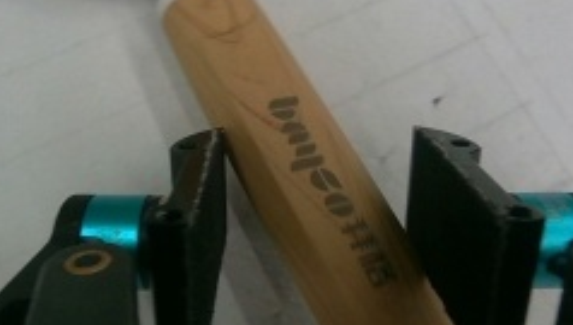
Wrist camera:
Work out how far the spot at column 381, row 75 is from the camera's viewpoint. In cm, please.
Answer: 12.4 cm
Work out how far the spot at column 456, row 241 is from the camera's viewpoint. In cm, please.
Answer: 7.7 cm
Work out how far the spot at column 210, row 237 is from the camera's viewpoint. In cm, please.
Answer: 7.8 cm
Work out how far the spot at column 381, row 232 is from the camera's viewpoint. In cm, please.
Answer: 8.5 cm
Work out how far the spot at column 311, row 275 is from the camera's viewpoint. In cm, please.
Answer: 8.4 cm
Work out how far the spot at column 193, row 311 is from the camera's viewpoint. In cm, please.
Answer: 6.9 cm
